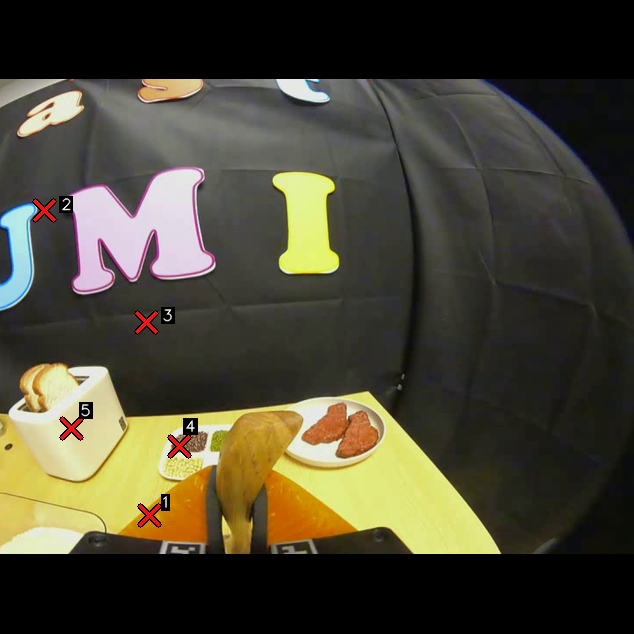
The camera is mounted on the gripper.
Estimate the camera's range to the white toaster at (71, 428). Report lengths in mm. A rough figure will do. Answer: 262 mm
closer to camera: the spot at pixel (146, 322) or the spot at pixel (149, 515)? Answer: The spot at pixel (149, 515)
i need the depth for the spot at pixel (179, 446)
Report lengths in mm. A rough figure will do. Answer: 396 mm
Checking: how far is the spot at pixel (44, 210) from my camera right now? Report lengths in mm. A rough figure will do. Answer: 382 mm
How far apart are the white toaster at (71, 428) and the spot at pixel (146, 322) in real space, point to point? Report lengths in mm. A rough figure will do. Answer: 332 mm
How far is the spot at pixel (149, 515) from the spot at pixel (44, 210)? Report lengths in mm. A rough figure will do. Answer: 769 mm
